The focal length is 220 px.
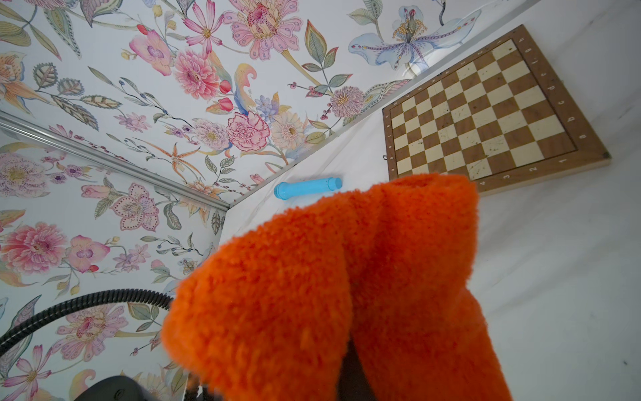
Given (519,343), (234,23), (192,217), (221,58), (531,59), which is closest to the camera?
(519,343)

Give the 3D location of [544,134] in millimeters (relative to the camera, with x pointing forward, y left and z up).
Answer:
(276, -286, 66)

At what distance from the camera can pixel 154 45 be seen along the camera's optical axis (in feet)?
1.607

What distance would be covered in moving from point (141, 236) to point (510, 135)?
1.045 metres

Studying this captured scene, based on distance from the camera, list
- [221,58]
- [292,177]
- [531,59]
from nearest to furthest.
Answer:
[531,59] → [221,58] → [292,177]

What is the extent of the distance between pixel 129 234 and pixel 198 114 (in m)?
0.491

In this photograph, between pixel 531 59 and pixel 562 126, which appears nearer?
pixel 562 126

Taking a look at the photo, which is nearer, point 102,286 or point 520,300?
point 520,300

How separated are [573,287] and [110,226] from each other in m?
1.086

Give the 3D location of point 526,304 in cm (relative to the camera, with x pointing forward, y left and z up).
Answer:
(24.5, -23.4, -11.5)

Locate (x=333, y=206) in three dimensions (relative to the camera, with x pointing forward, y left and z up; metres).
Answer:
(0.073, -0.007, -0.004)

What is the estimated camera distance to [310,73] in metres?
0.524

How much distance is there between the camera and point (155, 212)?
2.826 feet

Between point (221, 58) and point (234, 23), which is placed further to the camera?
point (221, 58)

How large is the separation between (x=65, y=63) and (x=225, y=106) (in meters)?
0.369

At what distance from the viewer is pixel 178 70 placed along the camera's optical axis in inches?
21.03

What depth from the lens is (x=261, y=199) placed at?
798 millimetres

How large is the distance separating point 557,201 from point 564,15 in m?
0.265

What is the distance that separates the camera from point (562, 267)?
23.6cm

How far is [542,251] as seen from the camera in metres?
0.252

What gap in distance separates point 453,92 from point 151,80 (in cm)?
67.7

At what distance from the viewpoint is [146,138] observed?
72.2cm

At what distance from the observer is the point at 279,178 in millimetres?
750
